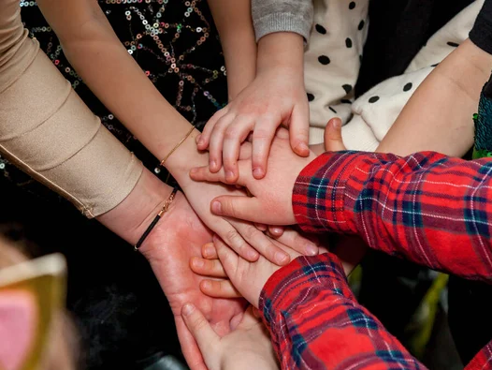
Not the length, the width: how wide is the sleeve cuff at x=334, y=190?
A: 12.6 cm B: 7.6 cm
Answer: B
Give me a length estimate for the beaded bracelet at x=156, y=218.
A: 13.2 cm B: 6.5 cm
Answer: B
